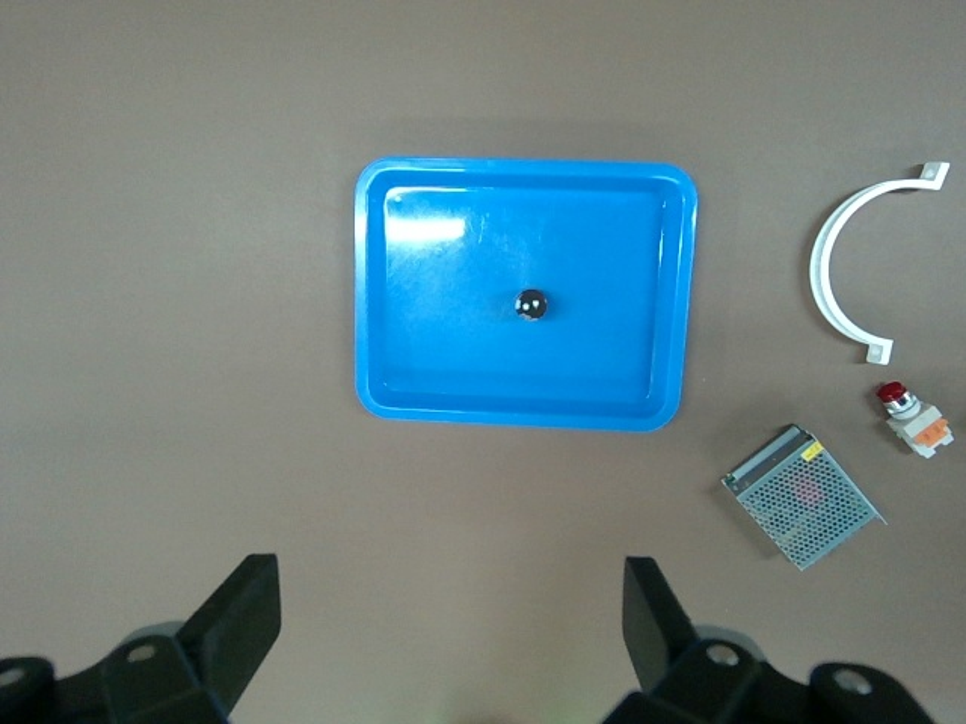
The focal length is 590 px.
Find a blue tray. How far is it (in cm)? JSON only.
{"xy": [458, 234], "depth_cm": 60.5}
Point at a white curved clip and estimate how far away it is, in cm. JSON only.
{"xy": [930, 180], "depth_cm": 55.3}
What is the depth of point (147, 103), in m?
0.600
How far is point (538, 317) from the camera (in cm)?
56.9
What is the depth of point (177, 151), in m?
0.607
